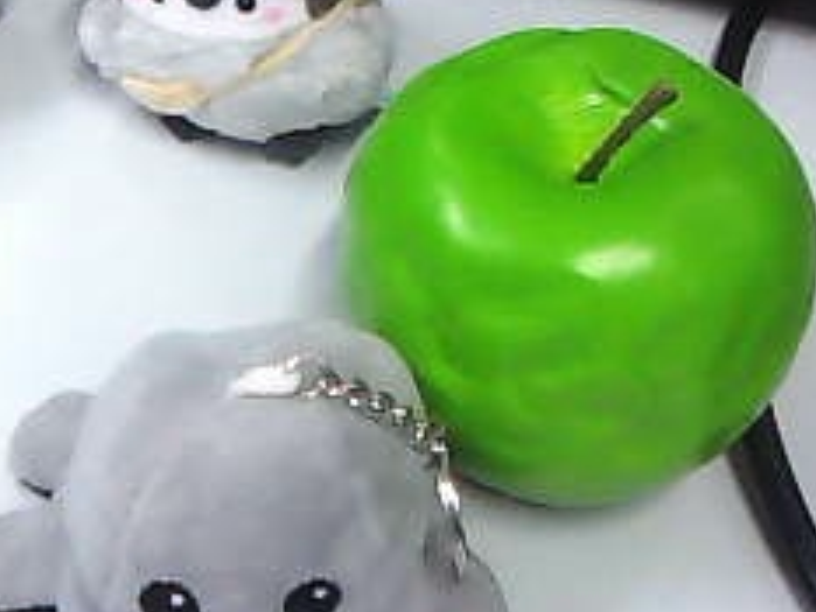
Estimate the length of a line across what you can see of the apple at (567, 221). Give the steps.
Real size ≈ 7.8 cm
Opposite edges: (458, 57), (720, 449)
Size in the image = √((720 − 458)² + (449 − 57)²) = 471 px
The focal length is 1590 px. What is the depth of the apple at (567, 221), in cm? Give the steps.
Depth = focal length × real size / size in the image = 1590 × 7.8 / 471 = 26.3 cm
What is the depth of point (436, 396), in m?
0.263
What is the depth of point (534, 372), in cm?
25.0
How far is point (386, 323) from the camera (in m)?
0.266
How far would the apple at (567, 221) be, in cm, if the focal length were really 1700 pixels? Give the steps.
Depth = focal length × real size / size in the image = 1700 × 7.8 / 471 = 28.2 cm
